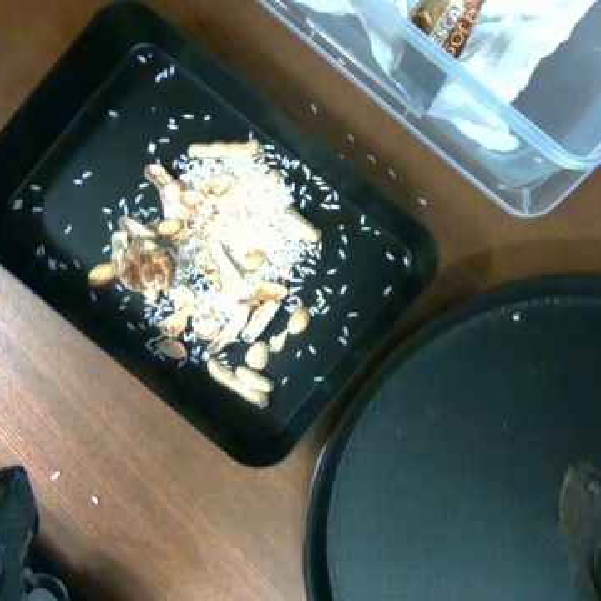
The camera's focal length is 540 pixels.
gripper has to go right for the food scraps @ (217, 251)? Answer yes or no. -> No
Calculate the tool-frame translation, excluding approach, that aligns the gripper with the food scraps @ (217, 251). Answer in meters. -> Left 0.059 meters, then down 0.061 meters
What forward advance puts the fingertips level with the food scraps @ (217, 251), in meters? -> Around 0.281 meters
